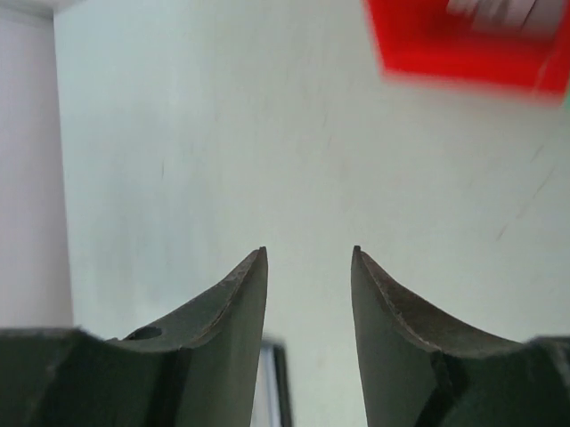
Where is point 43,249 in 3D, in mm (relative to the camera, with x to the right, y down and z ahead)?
(-456, 68, 755)

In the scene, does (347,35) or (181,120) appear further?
(181,120)

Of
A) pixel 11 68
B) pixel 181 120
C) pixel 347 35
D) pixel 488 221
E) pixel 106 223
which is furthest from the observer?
pixel 11 68

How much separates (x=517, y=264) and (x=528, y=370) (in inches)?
10.31

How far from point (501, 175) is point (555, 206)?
0.039 meters

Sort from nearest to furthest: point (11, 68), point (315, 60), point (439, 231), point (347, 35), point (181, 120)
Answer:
1. point (439, 231)
2. point (347, 35)
3. point (315, 60)
4. point (181, 120)
5. point (11, 68)

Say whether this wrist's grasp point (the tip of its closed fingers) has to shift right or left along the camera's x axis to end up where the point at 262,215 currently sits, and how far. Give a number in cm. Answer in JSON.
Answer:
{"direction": "left", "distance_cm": 3.2}

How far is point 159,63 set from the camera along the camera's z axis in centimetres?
49.9

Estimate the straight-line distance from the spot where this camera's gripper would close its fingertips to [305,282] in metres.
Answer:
0.236

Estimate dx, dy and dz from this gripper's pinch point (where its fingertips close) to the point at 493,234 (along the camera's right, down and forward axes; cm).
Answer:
(13.9, -0.2, 11.3)

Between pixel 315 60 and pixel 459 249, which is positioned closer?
pixel 459 249

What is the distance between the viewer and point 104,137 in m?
0.613

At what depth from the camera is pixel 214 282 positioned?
47.2 cm

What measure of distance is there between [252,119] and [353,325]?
229 millimetres

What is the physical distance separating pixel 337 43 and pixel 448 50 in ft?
0.400

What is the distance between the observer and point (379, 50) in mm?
252

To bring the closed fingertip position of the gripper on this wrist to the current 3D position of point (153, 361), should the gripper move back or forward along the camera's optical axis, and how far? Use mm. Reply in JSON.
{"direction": "back", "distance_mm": 106}

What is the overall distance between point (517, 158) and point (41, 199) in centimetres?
78.8

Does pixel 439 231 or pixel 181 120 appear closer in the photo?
pixel 439 231

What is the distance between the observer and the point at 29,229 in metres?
0.736

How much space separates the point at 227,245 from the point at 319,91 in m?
0.204

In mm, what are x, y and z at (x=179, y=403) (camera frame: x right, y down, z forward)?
(-15, 27, 56)

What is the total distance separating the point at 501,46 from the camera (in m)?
0.216

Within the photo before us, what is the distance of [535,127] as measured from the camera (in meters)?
0.238

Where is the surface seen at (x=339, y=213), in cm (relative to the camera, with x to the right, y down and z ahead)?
(5.0, 0.0, 34.5)

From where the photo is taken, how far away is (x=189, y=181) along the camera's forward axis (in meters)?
0.484

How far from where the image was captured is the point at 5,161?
69.9 cm
